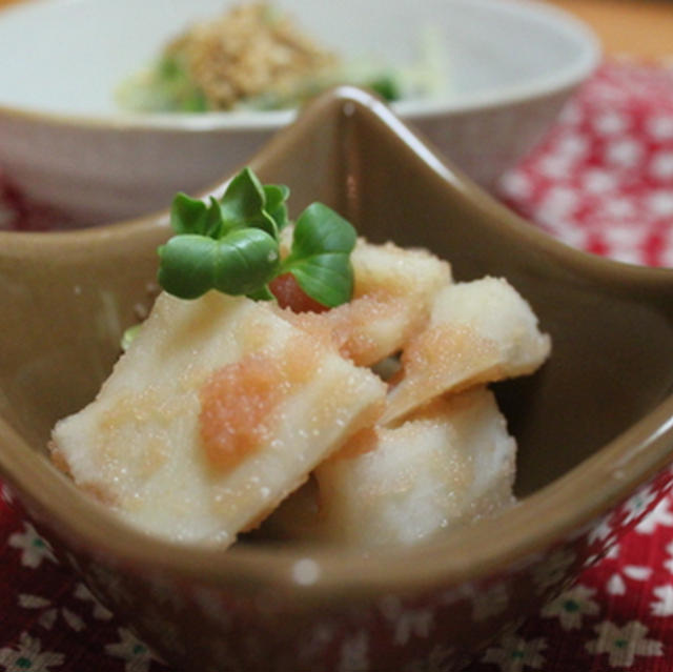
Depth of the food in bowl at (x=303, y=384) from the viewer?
I'd estimate 7.6 in.

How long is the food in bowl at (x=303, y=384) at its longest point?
Looks like 2.5 in.

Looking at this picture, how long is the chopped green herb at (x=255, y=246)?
1.0 in.

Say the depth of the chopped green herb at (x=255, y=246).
Its depth is about 8.1 in.

